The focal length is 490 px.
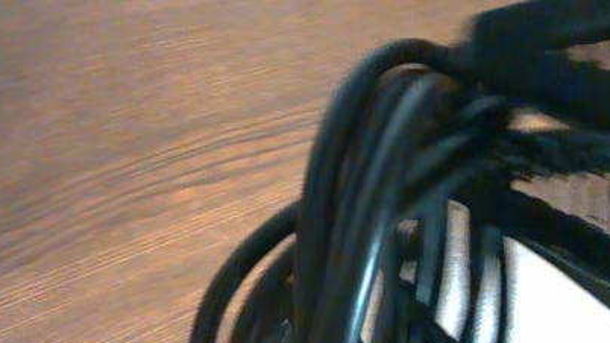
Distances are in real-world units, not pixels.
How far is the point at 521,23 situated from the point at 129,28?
0.317 meters

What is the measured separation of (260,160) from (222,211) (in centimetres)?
4.7

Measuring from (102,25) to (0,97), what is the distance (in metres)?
0.082

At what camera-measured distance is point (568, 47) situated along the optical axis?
8.3 cm

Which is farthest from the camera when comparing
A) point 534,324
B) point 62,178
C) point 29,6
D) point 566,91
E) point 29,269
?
point 534,324

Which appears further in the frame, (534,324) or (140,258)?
(534,324)

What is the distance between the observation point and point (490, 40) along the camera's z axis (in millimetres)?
89

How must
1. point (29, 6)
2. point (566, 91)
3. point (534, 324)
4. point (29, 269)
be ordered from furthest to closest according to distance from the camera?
1. point (534, 324)
2. point (29, 6)
3. point (29, 269)
4. point (566, 91)

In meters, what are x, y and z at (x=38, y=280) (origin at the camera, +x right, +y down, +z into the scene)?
(-0.148, 0.061, 0.279)

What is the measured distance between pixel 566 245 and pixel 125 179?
0.266m

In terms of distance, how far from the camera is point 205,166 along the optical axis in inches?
13.15

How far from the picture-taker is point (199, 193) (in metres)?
0.326

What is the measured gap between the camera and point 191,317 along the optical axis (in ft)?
0.977

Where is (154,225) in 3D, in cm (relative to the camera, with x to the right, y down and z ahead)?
(-9.3, 3.4, 31.0)

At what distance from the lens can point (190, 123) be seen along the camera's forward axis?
34.1cm

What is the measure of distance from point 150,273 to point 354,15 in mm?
268

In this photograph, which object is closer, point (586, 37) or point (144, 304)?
point (586, 37)

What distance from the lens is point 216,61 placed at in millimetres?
364

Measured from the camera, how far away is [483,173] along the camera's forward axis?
0.397 ft

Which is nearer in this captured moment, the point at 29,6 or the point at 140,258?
the point at 140,258

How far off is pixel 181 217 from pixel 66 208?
6.6 cm

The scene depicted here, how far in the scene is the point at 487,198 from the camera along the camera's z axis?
12.2 cm

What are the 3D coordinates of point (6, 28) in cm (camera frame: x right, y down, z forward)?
(-19.0, -9.2, 32.2)
